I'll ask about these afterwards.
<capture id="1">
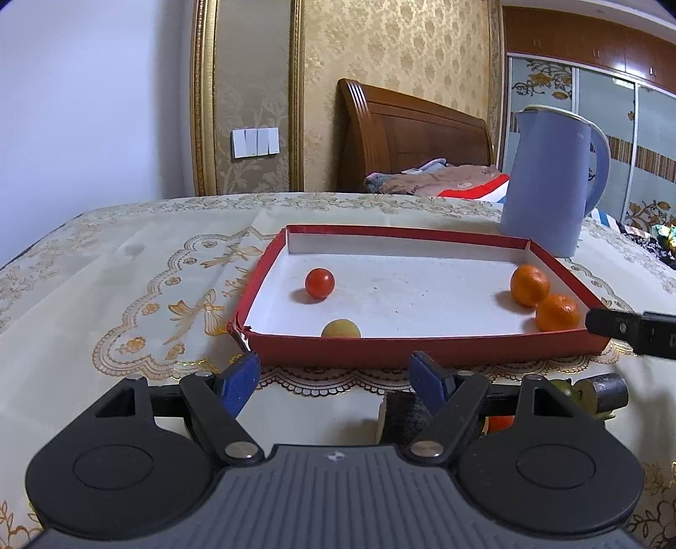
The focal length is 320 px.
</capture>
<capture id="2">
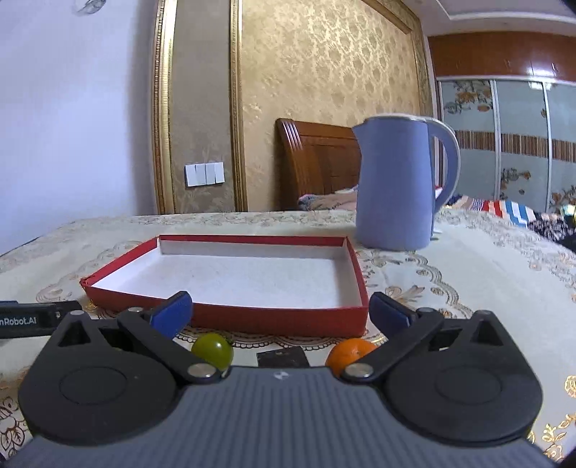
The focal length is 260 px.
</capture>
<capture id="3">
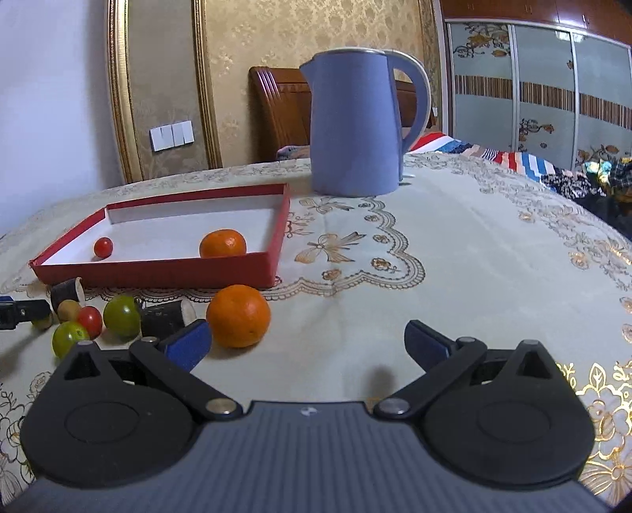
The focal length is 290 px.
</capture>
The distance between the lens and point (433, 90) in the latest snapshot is two hundred thirty-nine centimetres.
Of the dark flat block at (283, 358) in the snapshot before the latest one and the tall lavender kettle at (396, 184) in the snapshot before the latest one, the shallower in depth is the dark flat block.
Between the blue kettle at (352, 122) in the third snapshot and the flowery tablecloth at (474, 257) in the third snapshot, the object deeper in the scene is the blue kettle.
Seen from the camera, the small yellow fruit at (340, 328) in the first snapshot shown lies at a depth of twenty-one centimetres.
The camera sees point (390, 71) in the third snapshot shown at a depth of thirty-eight centimetres.
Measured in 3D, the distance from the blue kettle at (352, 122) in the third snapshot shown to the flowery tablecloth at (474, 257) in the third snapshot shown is twenty-six centimetres.
